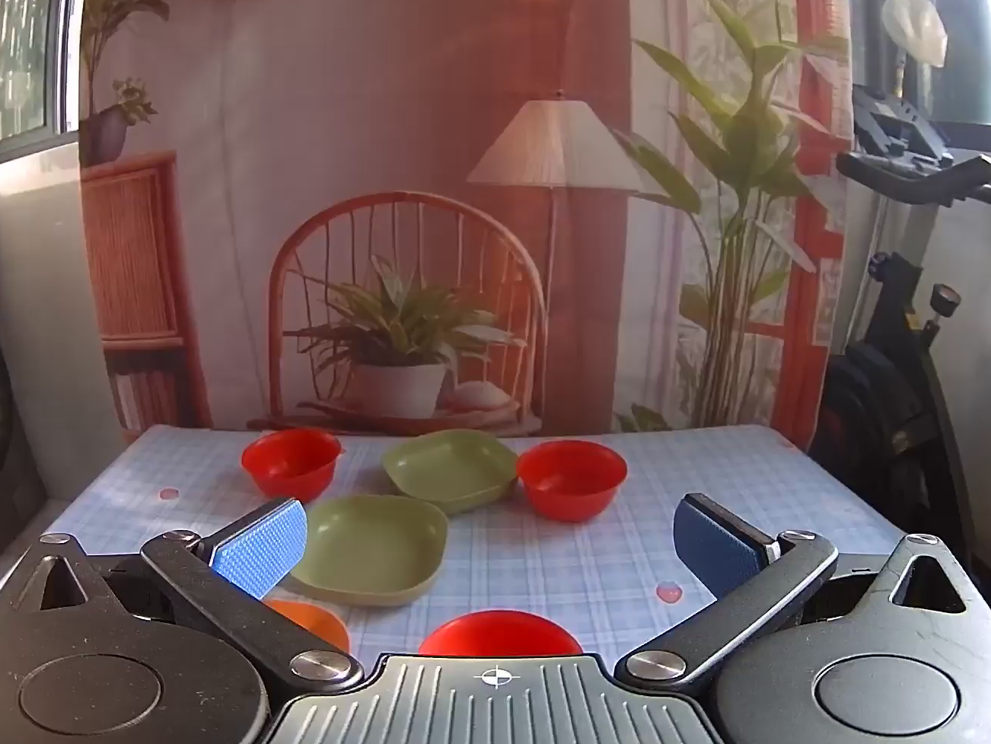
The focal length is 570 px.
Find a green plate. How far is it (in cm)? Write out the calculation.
Location: (459, 470)
Opposite edges: (395, 486), (515, 453)
Size in pixels = sqrt((515 - 395)^2 + (486 - 453)^2) = 124 px
True size: about 14.5 cm
Distance from the camera = focal length * true size / size in pixels = 570 * 14.5 / 124 = 66.7 cm
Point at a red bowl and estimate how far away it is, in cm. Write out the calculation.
Location: (568, 477)
Opposite edges: (521, 480), (623, 480)
Size in pixels = 623 - 521 = 102 px
True size: about 11.1 cm
Distance from the camera = focal length * true size / size in pixels = 570 * 11.1 / 102 = 62.0 cm
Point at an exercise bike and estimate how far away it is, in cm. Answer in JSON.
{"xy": [886, 439], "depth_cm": 80.8}
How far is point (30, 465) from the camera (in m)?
1.265
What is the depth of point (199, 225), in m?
0.758
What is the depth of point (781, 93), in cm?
71.4
